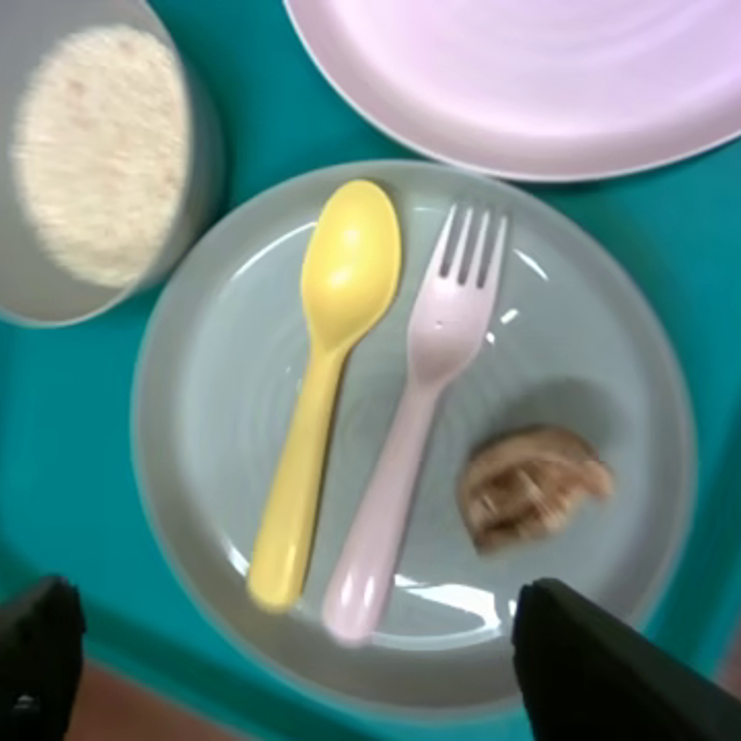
Q: What's the small brown food scrap's width?
A: 46 millimetres
